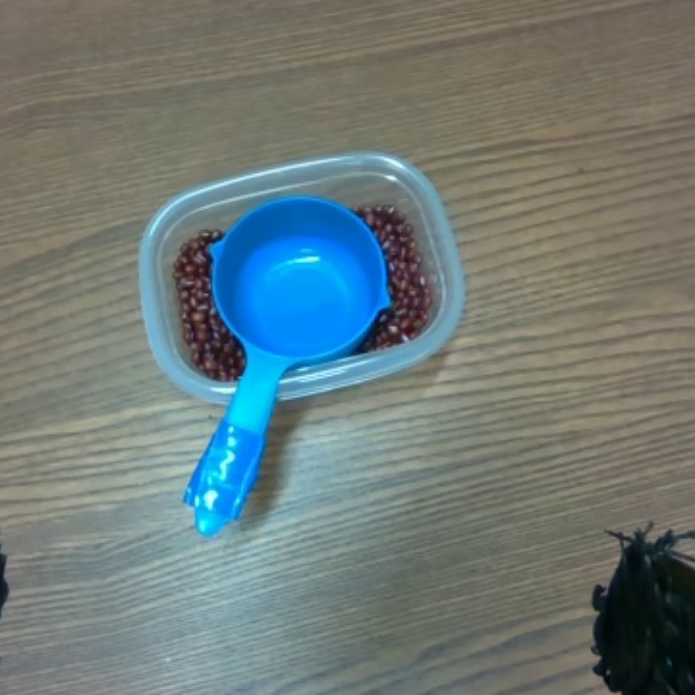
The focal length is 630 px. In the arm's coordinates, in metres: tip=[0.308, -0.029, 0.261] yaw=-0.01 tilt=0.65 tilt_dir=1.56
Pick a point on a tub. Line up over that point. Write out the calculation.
Tub: pixel (443, 290)
Spot straight below the gripper: (313, 512)
Error right in the picture ≈ 0.065 m
Error up in the picture ≈ 0.112 m
Picture right, in the arm's axes = (cos(yaw), sin(yaw)) = (cos(-0.01), sin(-0.01)) = (1.000, -0.010)
Picture up, in the arm's axes = (-sin(yaw), cos(yaw)) = (0.010, 1.000)
Move = error right · picture right + error up · picture up = 0.065 · (1.000, -0.010) + 0.112 · (0.010, 1.000) = (0.066, 0.111) m
Goal = tip + move = (0.308, -0.029) + (0.066, 0.111) = (0.374, 0.082) m
Distance to move = √(0.066² + 0.111²) = 0.129 m
Lined up already (within 0.02 m)? 0.129 ≥ 0.02, so no
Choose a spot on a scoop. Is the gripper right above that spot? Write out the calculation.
Scoop: pixel (300, 290)
Spot straight below the gripper: (313, 512)
Error right in the picture ≈ -0.008 m
Error up in the picture ≈ 0.125 m
Picture right, in the arm's axes = (cos(yaw), sin(yaw)) = (cos(-0.01), sin(-0.01)) = (1.000, -0.010)
Picture up, in the arm's axes = (-sin(yaw), cos(yaw)) = (0.010, 1.000)
Move = error right · picture right + error up · picture up = -0.008 · (1.000, -0.010) + 0.125 · (0.010, 1.000) = (-0.007, 0.125) m
Goal = tip + move = (0.308, -0.029) + (-0.007, 0.125) = (0.301, 0.096) m
Distance to move = √((-0.007)² + 0.125²) = 0.125 m
Lined up (within 0.02 m)? 0.125 ≥ 0.02, so no
